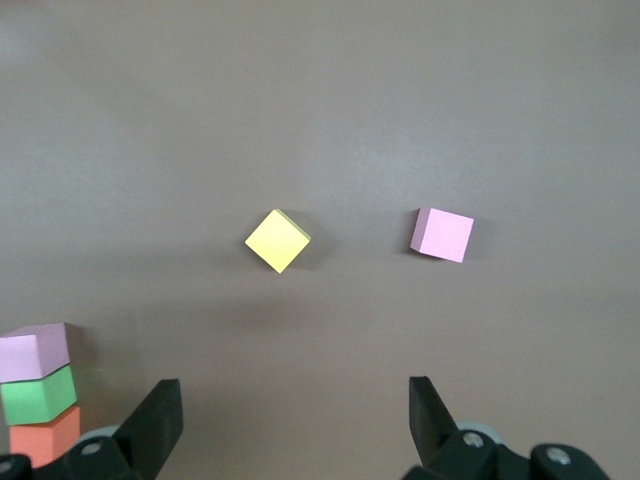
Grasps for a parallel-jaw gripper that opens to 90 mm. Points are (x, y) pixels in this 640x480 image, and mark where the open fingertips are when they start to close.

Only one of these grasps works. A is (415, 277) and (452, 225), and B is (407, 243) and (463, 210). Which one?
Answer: B

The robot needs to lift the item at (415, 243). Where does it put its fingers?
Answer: [[431, 202], [446, 264]]

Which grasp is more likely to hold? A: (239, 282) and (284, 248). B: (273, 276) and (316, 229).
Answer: B

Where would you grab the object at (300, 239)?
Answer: [[257, 219], [302, 259]]

